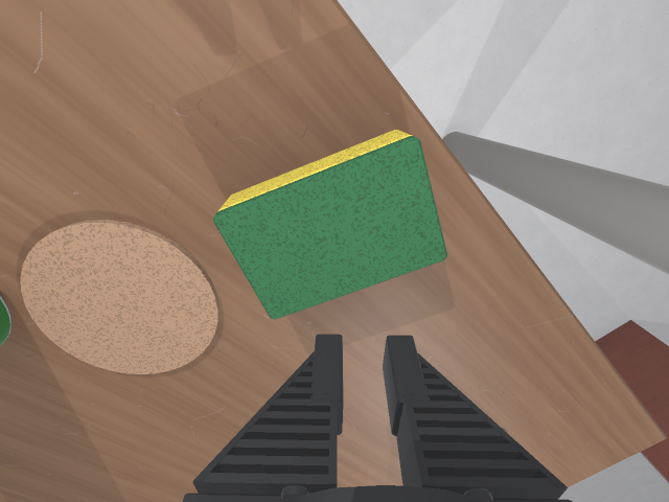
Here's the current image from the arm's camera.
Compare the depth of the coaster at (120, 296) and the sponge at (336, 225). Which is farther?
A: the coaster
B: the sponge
A
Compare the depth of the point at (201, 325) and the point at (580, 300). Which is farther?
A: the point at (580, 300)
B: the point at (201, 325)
A
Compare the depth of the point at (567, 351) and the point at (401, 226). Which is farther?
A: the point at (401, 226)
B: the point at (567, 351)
B
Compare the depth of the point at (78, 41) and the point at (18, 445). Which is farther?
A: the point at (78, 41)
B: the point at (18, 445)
B
